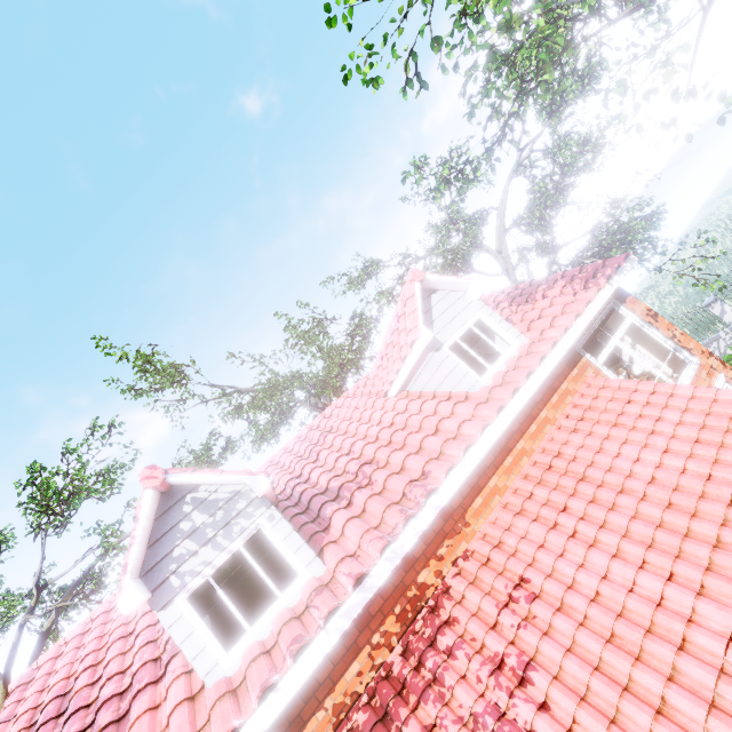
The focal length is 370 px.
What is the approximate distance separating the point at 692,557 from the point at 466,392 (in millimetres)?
3929

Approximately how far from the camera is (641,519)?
16.6ft

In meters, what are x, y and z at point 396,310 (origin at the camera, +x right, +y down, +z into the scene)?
(0.73, -1.34, 8.83)

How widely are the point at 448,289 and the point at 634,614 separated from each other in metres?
6.19

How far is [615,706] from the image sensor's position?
3.69 metres

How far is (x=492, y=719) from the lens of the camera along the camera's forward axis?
13.1 feet

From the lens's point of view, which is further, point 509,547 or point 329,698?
point 509,547

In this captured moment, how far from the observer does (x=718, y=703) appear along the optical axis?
3441 mm

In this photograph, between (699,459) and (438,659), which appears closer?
(438,659)

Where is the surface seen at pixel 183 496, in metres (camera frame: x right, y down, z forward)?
(-2.73, 1.96, 5.48)

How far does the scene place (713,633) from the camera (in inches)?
150

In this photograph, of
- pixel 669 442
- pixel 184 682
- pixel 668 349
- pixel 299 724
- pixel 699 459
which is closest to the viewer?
pixel 299 724

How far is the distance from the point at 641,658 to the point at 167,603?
567 centimetres

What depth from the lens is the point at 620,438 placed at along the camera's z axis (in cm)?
623

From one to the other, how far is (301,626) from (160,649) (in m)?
3.03

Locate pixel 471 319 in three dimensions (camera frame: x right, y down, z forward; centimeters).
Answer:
(230, -101, 796)

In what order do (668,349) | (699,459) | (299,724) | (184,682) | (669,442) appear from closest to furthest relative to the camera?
(299,724) < (184,682) < (699,459) < (669,442) < (668,349)

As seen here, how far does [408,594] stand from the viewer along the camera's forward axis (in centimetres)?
539

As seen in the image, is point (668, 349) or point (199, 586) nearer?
point (199, 586)

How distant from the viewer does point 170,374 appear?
16906 millimetres

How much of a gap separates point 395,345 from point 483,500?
3.93 metres

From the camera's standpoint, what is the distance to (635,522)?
5.00 metres

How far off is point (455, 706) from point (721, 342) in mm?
17648
